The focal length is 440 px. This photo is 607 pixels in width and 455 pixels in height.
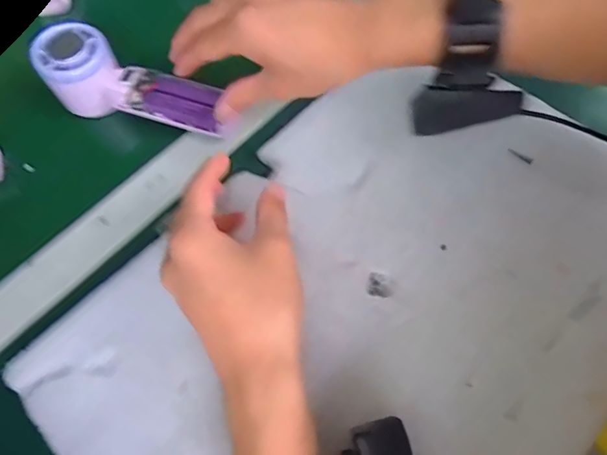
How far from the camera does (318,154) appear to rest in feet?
1.10

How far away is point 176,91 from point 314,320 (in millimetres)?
214

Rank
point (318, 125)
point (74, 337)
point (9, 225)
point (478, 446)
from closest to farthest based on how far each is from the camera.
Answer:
point (478, 446) → point (74, 337) → point (318, 125) → point (9, 225)

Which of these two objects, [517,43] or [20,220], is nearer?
[517,43]

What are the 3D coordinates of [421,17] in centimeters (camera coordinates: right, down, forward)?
(7.1, -12.7, 26.5)

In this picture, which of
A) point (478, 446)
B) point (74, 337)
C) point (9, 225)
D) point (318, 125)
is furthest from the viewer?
point (9, 225)

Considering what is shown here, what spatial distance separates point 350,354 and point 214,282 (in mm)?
104

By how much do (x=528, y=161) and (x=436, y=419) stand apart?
193 millimetres

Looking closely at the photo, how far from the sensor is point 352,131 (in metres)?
0.34

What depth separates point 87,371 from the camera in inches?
11.02

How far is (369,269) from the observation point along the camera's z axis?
0.30 meters

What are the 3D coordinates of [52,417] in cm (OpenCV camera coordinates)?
(-15.3, 11.6, 26.8)

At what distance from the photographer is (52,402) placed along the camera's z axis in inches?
10.71

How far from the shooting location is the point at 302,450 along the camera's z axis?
0.664 ft

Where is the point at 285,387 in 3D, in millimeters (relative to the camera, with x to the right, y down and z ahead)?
(-9, 77, 212)

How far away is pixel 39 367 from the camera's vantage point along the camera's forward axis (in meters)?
0.28

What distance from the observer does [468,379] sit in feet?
0.87

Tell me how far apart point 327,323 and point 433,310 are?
6.9 cm

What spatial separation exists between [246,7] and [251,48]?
24 mm

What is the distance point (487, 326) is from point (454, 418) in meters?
0.06

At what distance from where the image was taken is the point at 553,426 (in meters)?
0.25

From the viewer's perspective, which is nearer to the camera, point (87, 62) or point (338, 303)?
point (338, 303)

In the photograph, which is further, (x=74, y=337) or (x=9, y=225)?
(x=9, y=225)
